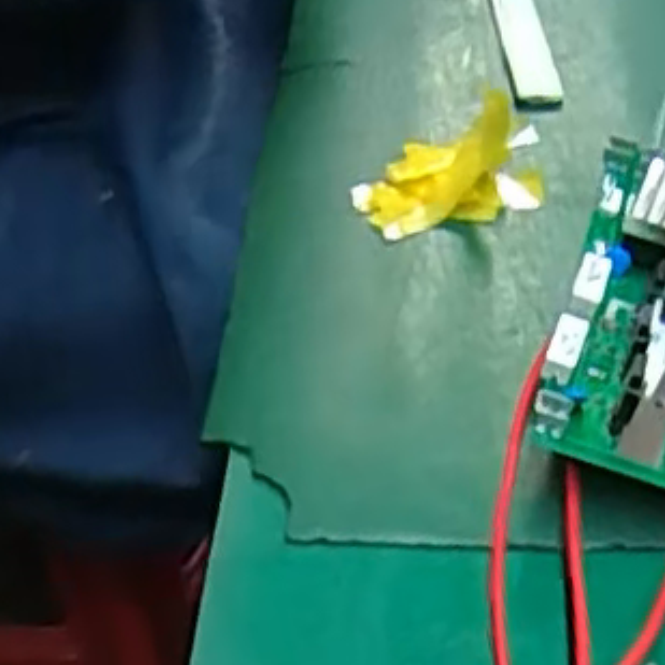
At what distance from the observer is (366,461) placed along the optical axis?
0.432 meters

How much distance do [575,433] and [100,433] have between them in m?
0.378

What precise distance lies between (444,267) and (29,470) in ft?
1.163

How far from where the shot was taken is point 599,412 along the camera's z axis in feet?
1.331

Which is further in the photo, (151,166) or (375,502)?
(151,166)

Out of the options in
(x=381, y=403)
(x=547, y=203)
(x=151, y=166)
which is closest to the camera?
(x=381, y=403)

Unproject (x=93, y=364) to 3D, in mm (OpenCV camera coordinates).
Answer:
(-124, 17, 695)

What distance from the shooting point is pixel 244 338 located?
0.463m

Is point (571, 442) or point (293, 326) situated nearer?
point (571, 442)

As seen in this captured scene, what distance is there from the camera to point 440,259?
505 millimetres

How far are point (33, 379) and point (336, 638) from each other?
37.3 cm

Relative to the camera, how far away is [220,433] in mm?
437

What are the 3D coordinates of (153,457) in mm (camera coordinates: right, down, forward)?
(-97, 68, 719)

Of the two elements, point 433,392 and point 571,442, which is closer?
point 571,442

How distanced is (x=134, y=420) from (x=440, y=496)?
12.39 inches

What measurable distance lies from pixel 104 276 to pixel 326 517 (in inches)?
11.83

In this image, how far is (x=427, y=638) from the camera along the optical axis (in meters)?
0.387

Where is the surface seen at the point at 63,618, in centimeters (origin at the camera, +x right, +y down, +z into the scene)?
(-21.3, 22.7, 104.6)

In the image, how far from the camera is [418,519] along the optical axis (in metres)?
0.418

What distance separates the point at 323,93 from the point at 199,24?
0.226 meters

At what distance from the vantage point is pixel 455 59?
590 mm

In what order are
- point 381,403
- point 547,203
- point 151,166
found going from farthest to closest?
point 151,166
point 547,203
point 381,403

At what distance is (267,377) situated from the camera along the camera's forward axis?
45.0 cm
